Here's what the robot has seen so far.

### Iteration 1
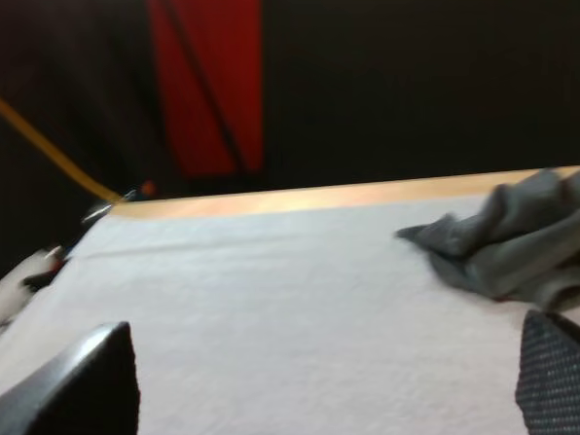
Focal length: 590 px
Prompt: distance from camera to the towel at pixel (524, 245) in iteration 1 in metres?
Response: The depth is 0.592m.

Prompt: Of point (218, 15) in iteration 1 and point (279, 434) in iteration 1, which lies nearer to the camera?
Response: Looks like point (279, 434) in iteration 1.


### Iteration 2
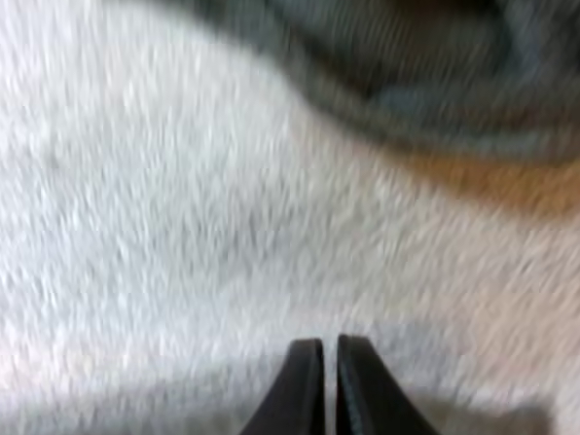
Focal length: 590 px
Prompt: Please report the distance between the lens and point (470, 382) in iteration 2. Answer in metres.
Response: The camera is 0.159m from point (470, 382) in iteration 2.

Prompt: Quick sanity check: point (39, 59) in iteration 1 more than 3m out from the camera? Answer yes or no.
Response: No.


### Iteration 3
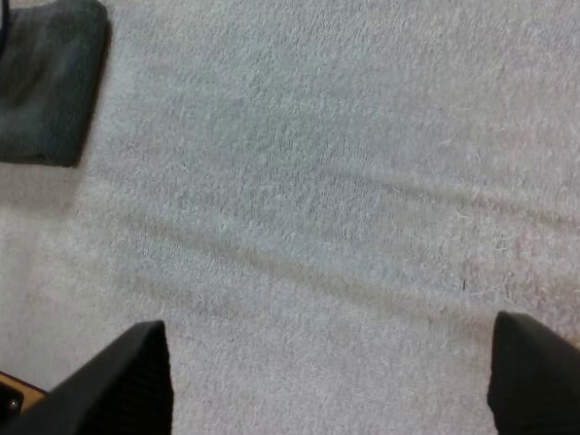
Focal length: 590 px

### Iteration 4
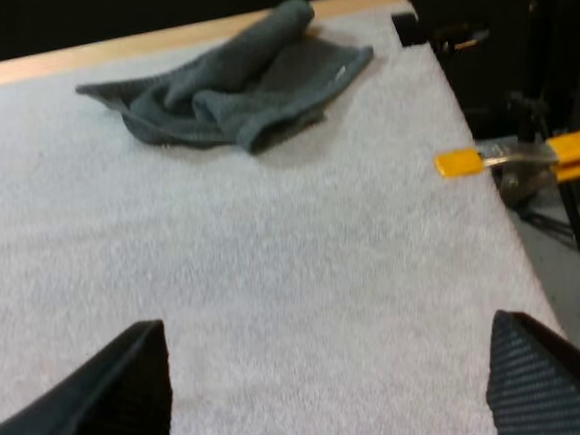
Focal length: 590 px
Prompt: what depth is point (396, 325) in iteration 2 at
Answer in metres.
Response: Its depth is about 0.162m.

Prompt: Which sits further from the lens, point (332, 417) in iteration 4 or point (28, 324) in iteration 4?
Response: Point (28, 324) in iteration 4 sits farther back.

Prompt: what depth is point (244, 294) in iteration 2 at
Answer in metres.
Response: The depth is 0.169m.

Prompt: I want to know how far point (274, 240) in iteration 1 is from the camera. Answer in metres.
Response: Its depth is about 0.824m.

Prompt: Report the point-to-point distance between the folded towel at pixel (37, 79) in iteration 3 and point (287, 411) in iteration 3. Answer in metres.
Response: It comes to 0.370m.

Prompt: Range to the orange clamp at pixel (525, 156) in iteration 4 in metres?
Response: Estimated at 0.493m.

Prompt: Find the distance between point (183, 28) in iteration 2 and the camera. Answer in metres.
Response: About 0.173m.

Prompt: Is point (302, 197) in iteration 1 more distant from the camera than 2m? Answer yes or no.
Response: No.

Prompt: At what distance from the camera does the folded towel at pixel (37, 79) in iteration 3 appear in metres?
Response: I'd say 0.539m.

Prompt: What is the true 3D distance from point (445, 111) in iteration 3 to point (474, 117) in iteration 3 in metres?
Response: About 0.017m.

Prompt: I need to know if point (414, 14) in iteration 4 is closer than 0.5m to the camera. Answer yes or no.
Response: No.

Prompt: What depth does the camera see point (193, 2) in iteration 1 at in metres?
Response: I'd estimate 1.282m.

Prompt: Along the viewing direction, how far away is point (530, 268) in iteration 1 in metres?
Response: It's about 0.598m away.

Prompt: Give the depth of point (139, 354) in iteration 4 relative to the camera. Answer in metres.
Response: It's roughly 0.098m from the lens.

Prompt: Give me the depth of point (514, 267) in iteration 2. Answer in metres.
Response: Approximately 0.157m.

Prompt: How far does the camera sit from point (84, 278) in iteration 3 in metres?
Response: About 0.488m.

